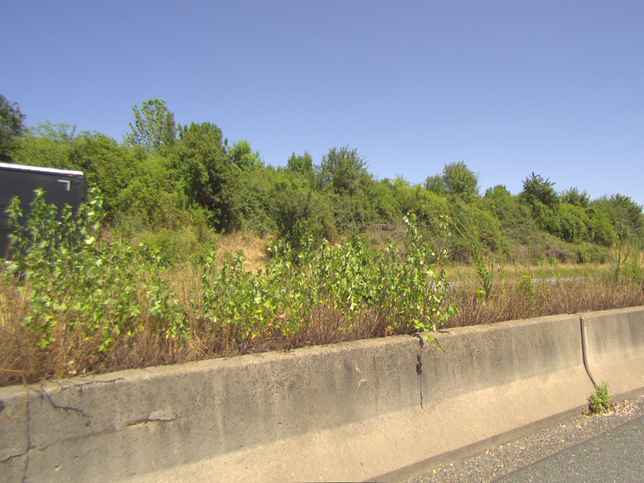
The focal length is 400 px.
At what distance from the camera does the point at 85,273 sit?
2343 millimetres

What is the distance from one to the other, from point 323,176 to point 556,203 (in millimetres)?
31033

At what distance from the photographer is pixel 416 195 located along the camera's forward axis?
36.4 metres

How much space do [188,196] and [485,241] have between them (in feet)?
86.4

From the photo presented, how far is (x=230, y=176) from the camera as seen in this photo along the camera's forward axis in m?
27.7

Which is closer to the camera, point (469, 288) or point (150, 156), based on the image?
point (469, 288)

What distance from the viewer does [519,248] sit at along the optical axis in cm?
3763

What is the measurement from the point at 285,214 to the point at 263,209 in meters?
4.34

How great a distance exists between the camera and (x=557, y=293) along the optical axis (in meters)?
4.58

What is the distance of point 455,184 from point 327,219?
1890cm

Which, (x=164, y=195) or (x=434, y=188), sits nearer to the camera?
(x=164, y=195)

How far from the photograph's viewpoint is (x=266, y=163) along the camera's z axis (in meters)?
38.8

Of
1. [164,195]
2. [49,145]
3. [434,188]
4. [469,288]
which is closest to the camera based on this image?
[469,288]

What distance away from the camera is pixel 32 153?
22.0 meters

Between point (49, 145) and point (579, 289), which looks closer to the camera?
point (579, 289)

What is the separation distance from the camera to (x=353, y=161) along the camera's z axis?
34999mm

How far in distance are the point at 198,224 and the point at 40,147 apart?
8670 millimetres

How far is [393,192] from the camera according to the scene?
3676 centimetres

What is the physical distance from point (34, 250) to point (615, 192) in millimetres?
69911

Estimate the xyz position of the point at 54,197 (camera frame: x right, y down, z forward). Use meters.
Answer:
(-7.59, -1.21, 11.76)

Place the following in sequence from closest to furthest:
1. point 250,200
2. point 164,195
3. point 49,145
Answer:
point 49,145 < point 164,195 < point 250,200

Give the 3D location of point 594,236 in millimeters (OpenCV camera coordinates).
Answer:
(34862, -557, 48812)

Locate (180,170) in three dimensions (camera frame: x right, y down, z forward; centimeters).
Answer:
(-958, -460, 2750)
